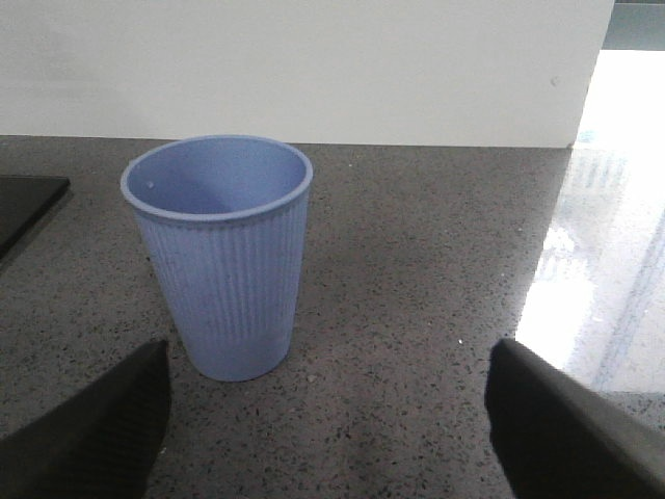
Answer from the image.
[INFO] depth at the spot at (37, 25) (millimeters): 469
[INFO] estimated 3D distance, the spot at (116, 392) to the pale blue ribbed cup at (219, 256) (millimeters): 124
[INFO] estimated depth of the pale blue ribbed cup at (219, 256) (millimeters): 208
[INFO] measured depth of the spot at (399, 405) (millimeters): 252
[INFO] closer one (the spot at (593, 440), the spot at (576, 317)): spot at (593, 440)
[INFO] lens-to-spot at (318, 332) distance (millimeters): 294
[INFO] depth to the spot at (116, 392) (millimeters): 85
[INFO] point-to-point distance the spot at (37, 25)–the spot at (593, 440) (millimeters): 550
